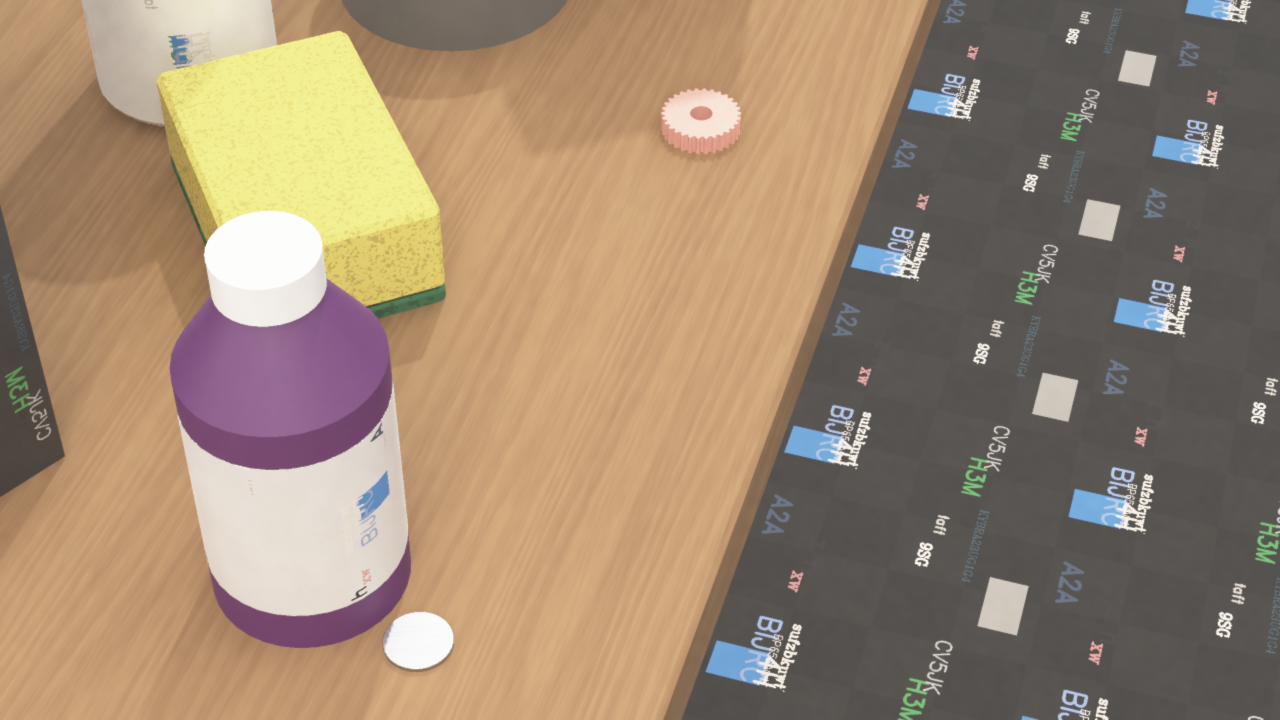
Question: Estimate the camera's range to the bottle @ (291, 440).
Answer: 23.4 in.

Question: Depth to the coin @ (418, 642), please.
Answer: 25.7 in.

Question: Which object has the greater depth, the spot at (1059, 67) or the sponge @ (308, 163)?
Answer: The spot at (1059, 67).

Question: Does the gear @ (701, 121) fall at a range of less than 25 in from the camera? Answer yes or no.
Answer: No.

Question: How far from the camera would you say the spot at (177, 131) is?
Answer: 29.9 in.

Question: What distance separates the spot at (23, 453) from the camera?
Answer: 27.2 in.

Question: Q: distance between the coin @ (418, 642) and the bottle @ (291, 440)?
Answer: 3.5 in.

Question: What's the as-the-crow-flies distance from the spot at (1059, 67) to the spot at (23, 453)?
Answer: 54.7 in.

